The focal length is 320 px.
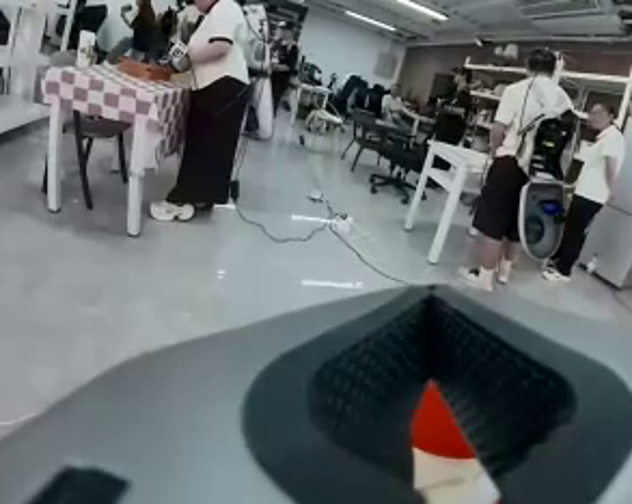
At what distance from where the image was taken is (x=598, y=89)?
2.239 meters

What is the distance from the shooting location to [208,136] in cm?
179.8

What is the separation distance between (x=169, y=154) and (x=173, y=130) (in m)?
0.132

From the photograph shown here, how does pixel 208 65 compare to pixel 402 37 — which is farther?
pixel 402 37

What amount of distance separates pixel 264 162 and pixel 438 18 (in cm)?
319.5

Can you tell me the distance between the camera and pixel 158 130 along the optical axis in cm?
148.4

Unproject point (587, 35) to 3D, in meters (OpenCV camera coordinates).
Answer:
(3.014, -2.298, 2.229)

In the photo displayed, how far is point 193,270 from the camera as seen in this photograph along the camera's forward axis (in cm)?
166.9

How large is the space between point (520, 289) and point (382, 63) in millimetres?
3944

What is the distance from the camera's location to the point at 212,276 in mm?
1661

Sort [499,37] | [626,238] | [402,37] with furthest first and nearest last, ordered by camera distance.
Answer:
[402,37]
[499,37]
[626,238]

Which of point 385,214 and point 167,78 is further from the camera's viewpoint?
point 385,214

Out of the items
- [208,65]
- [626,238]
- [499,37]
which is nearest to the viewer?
[208,65]

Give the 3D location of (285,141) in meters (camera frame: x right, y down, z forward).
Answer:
(-0.425, -1.357, 4.056)

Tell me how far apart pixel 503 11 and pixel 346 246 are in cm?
377.3

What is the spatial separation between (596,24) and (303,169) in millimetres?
3570

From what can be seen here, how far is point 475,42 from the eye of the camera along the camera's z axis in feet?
11.704

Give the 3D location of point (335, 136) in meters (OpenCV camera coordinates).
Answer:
(0.243, -1.740, 4.860)

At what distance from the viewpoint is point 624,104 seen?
1663mm

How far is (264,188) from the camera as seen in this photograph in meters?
2.676

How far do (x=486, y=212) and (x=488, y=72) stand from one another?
3.093m

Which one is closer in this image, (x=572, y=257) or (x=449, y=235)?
(x=572, y=257)

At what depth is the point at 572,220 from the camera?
189.2 cm
